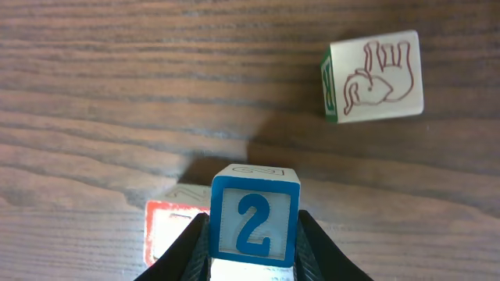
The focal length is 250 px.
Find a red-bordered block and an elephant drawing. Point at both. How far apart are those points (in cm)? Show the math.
Red-bordered block: at (168, 229), depth ≈ 10.5 cm
Elephant drawing: at (375, 77), depth ≈ 9.1 cm
Difference across the image ≈ 9.9 cm
Depth difference = 10.5 - 9.1 = 1.4 cm
Straight-line distance = sqrt(difference across the image^2 + depth difference^2) = sqrt(9.9^2 + 1.4^2) = 10.0 cm
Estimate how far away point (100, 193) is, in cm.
14.4
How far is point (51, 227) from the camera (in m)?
0.151
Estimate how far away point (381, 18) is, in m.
0.117
